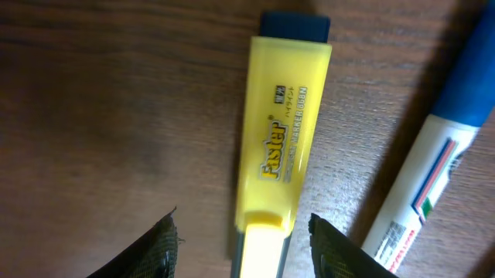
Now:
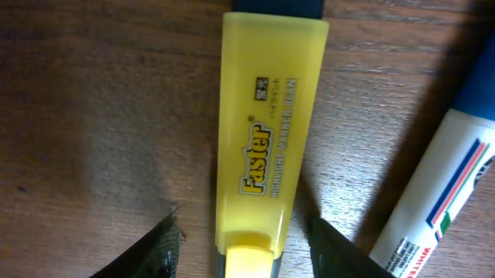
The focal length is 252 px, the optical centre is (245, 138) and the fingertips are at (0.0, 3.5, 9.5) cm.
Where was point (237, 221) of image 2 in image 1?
[255, 202]
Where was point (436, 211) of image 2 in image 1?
[418, 197]
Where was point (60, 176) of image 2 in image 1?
[108, 164]
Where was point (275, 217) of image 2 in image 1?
[287, 200]
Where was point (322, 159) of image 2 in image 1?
[325, 154]
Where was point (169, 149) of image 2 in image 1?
[200, 143]
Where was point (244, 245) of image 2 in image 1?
[261, 224]
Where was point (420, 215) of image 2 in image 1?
[406, 201]
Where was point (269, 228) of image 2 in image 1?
[281, 209]
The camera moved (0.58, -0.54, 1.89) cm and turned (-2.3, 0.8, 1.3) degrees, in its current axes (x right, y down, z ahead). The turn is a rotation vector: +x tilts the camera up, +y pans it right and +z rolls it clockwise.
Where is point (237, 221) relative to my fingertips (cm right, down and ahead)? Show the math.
In image 1: (255, 202)
Lens distortion: small
Corrected for the turn = (255, 202) rotated by (2.3, -0.8, -1.3) degrees = (253, 191)
Parallax in y = 191 − 221 = -30 px
Pixels from centre = 191 − 138 = 53 px
Depth = (focal length × move down − pixels from centre × move ahead) / parallax = (252 × (-0.54) − 53 × 1.89) / (-30) = (-136.08 − 100.17) / (-30) = -236.25 / (-30) = 7.9 cm
Right of the camera = (x − centre x) × depth / focal length = (237 − 245) × 7.9 / 252 = -0.3 cm
Down from the camera = (y − centre y) × depth / focal length = (221 − 138) × 7.9 / 252 = 2.6 cm
From the fingertips = (right, down, depth) − fingertips = (-0.3, 2.6, 7.9) − (0.0, 3.5, 9.5) = (-0.3, -0.9, -1.6) cm
Between the fingers? maybe
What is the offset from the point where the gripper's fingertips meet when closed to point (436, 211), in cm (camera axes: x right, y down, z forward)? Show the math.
In image 1: (418, 197)
Lens distortion: small
Corrected for the turn = (418, 197) rotated by (2.3, -0.8, -1.3) degrees = (413, 182)
Parallax in y = 182 − 211 = -29 px
Pixels from centre = 182 − 138 = 44 px
Depth = (focal length × move down − pixels from centre × move ahead) / parallax = (252 × (-0.54) − 44 × 1.89) / (-29) = (-136.08 − 83.16) / (-29) = -219.24 / (-29) = 7.6 cm
Right of the camera = (x − centre x) × depth / focal length = (436 − 245) × 7.6 / 252 = 5.8 cm
Down from the camera = (y − centre y) × depth / focal length = (211 − 138) × 7.6 / 252 = 2.2 cm
From the fingertips = (right, down, depth) − fingertips = (5.8, 2.2, 7.6) − (0.0, 3.5, 9.5) = (5.8, -1.3, -1.9) cm
Between the fingers? no
